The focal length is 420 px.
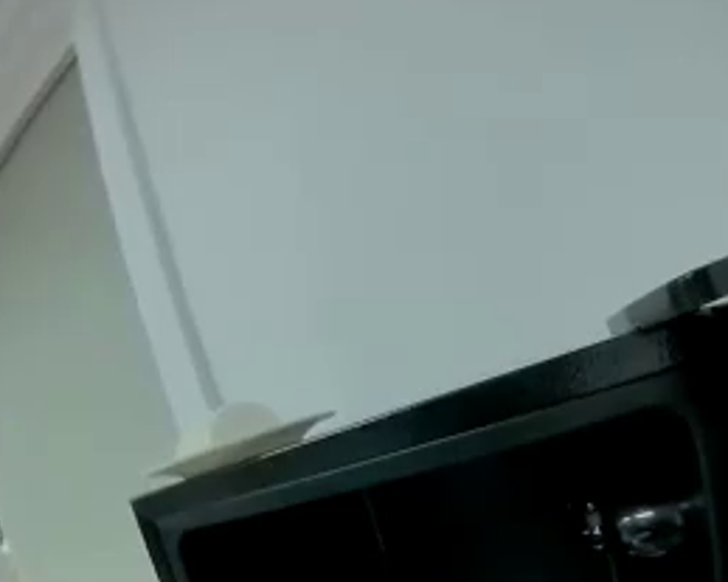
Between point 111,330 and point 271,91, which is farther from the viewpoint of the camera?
point 111,330

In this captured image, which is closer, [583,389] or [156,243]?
[583,389]

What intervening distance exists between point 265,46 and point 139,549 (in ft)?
3.930

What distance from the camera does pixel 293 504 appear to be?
0.212 m

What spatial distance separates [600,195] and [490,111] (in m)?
0.177

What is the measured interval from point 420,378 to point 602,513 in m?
0.367

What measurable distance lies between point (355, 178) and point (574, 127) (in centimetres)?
29.7

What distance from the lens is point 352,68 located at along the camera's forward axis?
2.190 feet

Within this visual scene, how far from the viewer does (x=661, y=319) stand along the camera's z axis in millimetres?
158

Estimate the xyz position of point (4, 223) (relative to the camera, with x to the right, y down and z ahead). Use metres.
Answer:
(-1.335, -0.352, 1.367)

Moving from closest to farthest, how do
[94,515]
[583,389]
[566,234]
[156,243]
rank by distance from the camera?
[583,389]
[566,234]
[156,243]
[94,515]

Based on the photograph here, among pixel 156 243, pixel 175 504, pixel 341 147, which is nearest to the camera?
pixel 175 504

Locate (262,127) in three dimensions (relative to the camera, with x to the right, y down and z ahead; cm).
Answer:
(-16.2, -27.7, 72.2)

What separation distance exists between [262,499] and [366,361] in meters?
0.386

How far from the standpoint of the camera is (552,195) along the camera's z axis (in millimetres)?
533

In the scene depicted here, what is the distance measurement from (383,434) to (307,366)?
1.462 feet

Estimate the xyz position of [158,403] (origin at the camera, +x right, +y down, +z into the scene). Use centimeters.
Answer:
(-47.8, 24.1, 89.9)

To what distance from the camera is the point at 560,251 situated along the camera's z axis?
20.46 inches

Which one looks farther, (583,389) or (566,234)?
(566,234)

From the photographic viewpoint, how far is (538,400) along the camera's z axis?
0.181m

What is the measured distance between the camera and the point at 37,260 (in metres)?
1.213

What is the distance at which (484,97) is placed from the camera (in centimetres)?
58.1

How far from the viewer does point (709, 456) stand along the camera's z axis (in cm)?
15.1
